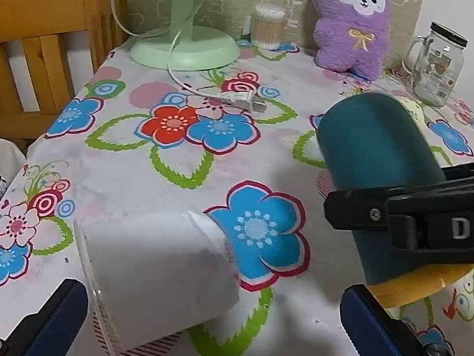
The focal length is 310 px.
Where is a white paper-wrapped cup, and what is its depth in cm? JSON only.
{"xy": [160, 274], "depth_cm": 12.7}
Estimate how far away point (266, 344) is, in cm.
16.5
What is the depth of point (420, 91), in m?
0.416
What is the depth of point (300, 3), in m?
0.456
